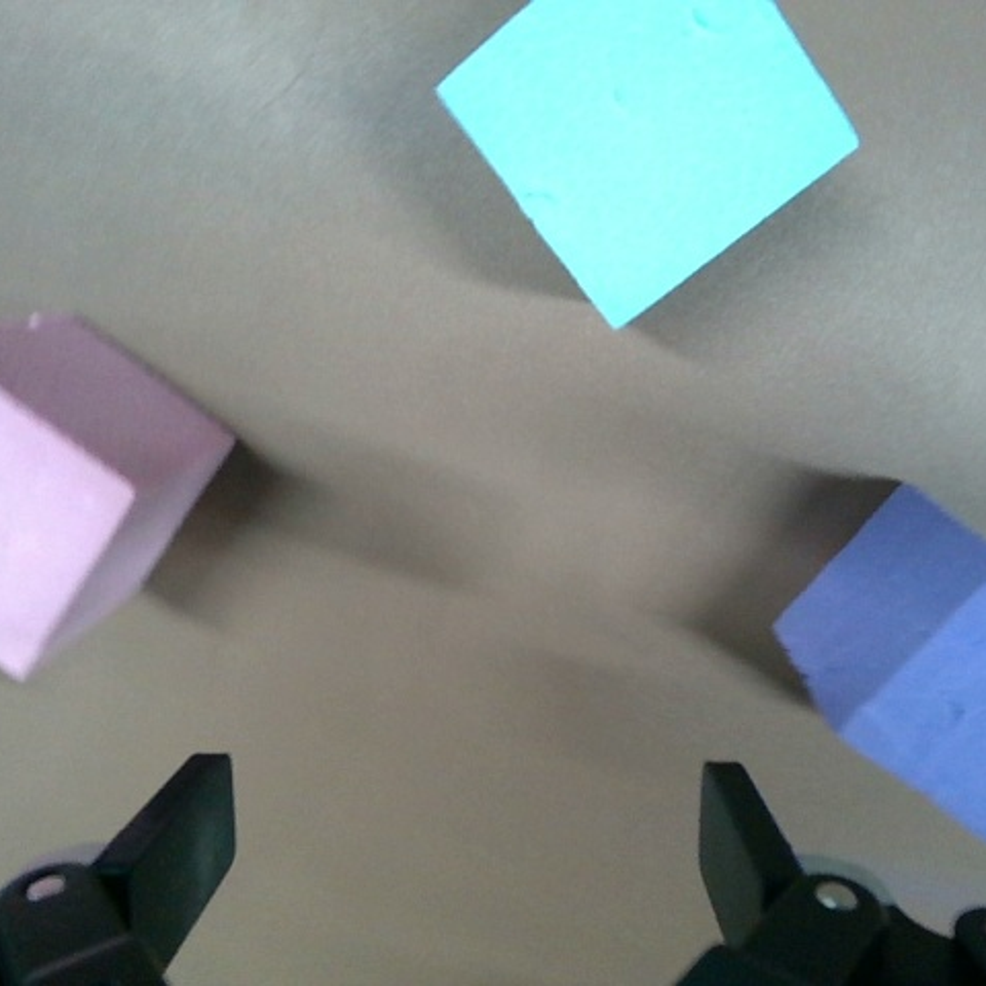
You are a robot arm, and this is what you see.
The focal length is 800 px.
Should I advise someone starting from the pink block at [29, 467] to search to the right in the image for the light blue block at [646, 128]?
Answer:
Yes
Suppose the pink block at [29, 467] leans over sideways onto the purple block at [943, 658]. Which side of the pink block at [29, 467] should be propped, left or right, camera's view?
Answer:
Right
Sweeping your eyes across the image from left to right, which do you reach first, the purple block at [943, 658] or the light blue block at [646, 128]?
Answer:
The light blue block
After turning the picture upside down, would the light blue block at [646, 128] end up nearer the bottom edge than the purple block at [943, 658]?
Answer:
Yes
